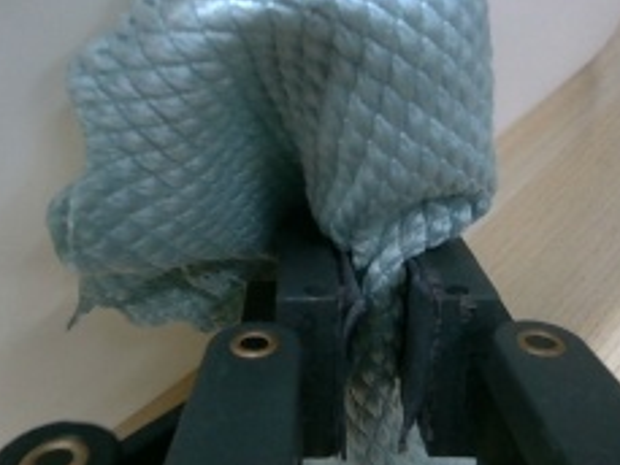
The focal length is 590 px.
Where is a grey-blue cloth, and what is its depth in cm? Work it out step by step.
Pixel: (280, 90)
Edges: (52, 206), (488, 206)
Apparent span = 488 - 52 = 436 px
Real span ~ 6.4 cm
Distance = focal length * real span / apparent span = 590 * 6.4 / 436 = 8.7 cm
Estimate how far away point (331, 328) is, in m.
0.077
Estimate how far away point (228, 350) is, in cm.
6.9
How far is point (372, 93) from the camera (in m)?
0.077
